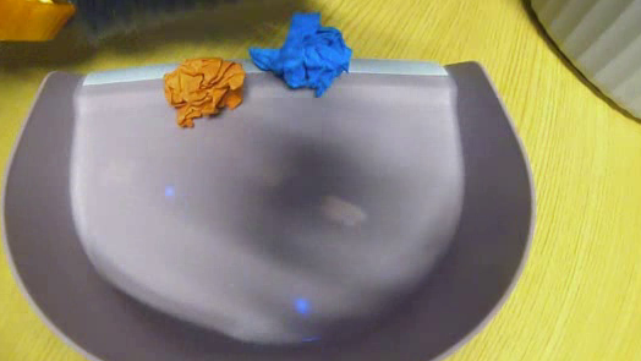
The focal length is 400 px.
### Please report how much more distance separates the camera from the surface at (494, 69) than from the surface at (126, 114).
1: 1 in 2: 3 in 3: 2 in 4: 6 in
3: 2 in

